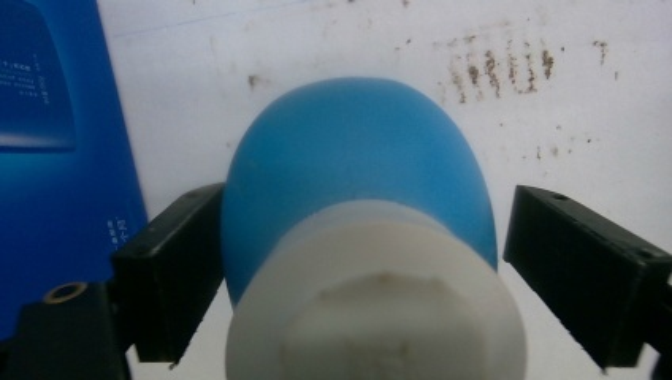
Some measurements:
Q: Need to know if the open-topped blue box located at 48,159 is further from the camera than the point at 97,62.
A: No
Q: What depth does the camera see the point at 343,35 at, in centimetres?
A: Approx. 20.6 cm
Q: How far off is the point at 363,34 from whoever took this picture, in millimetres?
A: Approx. 206 mm
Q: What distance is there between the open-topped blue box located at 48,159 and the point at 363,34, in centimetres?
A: Approx. 17.5 cm
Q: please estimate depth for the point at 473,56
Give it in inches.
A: Approx. 8.2 in
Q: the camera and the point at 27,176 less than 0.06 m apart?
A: No
